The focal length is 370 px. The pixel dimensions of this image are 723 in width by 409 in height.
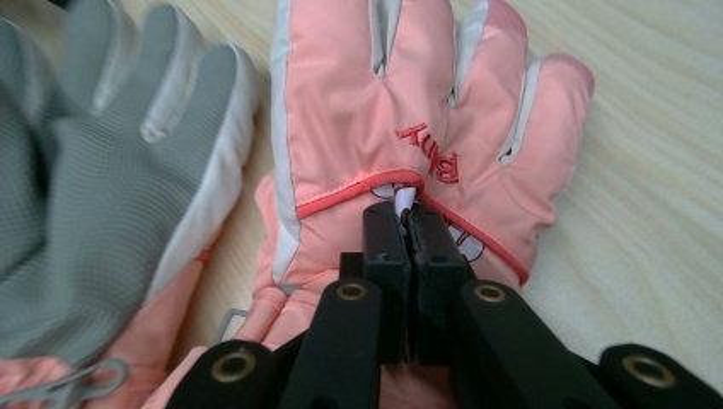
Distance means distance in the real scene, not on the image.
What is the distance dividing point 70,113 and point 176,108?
40 millimetres

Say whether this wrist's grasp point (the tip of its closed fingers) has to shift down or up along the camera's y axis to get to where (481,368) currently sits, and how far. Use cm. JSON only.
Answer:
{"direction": "down", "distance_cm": 1.8}

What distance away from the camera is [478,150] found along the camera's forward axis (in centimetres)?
10.6

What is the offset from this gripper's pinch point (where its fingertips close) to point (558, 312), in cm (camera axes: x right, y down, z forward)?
(5.6, 2.9, 0.9)

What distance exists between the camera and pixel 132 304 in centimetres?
10.7

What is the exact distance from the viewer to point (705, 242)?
0.125 metres

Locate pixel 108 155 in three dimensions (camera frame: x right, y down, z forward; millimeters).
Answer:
(-84, -16, 123)

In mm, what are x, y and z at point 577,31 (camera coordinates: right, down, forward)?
(95, -76, 162)

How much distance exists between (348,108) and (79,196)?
90mm

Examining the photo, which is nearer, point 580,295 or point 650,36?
point 580,295

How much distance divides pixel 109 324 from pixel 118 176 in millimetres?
47

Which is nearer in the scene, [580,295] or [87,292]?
[87,292]

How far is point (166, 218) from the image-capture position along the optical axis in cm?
11.8

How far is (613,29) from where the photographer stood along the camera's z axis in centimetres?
16.0

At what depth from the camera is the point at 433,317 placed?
0.074 metres

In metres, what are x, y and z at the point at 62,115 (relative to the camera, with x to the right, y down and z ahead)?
(-0.113, -0.034, 0.139)

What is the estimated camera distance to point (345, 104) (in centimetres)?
9.6

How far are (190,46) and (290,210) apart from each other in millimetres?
100

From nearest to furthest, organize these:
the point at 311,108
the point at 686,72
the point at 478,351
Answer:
the point at 478,351
the point at 311,108
the point at 686,72

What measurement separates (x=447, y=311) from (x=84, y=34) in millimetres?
176

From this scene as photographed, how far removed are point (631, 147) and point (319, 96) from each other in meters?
0.122

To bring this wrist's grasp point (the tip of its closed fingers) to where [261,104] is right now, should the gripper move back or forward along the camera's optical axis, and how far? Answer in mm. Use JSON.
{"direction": "forward", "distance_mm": 52}

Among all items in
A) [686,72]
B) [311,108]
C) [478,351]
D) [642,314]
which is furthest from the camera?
[686,72]

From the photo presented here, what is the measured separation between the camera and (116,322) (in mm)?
103

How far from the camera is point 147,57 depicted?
0.488 ft

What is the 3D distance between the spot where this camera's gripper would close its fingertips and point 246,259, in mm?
60

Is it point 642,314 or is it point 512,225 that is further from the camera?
point 642,314
